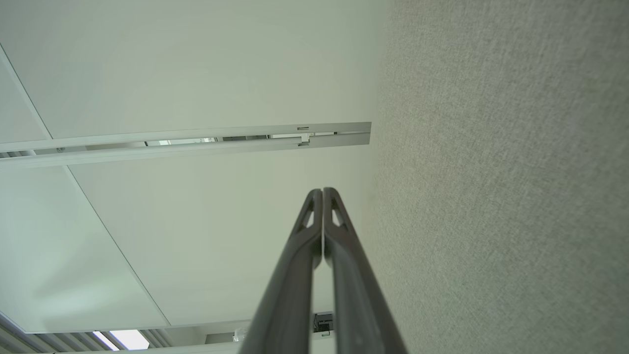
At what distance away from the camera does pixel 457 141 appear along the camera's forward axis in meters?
0.192

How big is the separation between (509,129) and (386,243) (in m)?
0.249

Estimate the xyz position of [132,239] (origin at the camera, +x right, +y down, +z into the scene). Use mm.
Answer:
(-708, 245, 927)

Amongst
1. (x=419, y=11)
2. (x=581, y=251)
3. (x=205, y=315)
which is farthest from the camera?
(x=205, y=315)

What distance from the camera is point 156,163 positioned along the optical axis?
2.538 ft

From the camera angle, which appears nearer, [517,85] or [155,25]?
[517,85]

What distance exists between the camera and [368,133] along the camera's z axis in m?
0.790

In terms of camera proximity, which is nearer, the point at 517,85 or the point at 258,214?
the point at 517,85

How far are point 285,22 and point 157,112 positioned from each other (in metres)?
0.444

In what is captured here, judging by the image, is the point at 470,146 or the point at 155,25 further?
the point at 155,25

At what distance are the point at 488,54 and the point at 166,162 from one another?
2.818 feet

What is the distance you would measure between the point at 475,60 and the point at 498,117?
0.046 metres

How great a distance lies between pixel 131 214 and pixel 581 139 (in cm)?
110.4

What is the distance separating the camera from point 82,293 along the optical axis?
3.481 ft

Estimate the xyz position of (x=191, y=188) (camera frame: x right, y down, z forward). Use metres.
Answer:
(-0.427, 0.041, 0.835)

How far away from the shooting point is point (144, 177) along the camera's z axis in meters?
0.795

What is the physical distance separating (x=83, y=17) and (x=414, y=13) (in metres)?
0.772

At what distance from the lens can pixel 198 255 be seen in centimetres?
100.2

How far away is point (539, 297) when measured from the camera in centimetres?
13.5

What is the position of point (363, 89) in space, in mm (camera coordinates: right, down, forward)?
(143, -257, 714)

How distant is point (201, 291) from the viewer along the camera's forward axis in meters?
1.128

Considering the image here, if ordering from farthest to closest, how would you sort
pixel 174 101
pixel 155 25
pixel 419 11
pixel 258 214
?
pixel 258 214
pixel 174 101
pixel 155 25
pixel 419 11

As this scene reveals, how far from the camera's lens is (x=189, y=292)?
1125 millimetres
